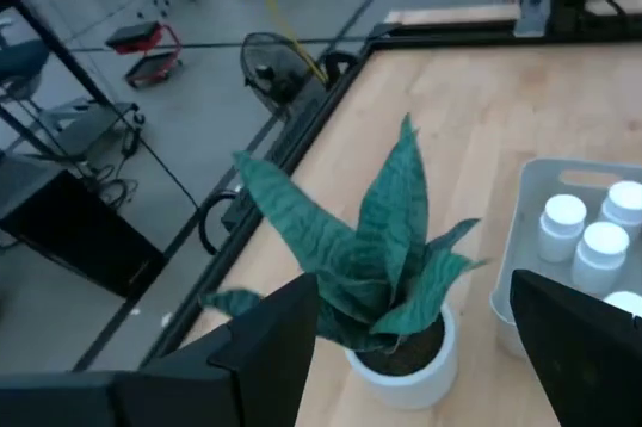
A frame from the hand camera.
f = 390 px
* **the bottle at (562, 216) longest dimension (centimeters):** 7.1
* **depth reading for the bottle at (562, 216) (centimeters):** 35.9
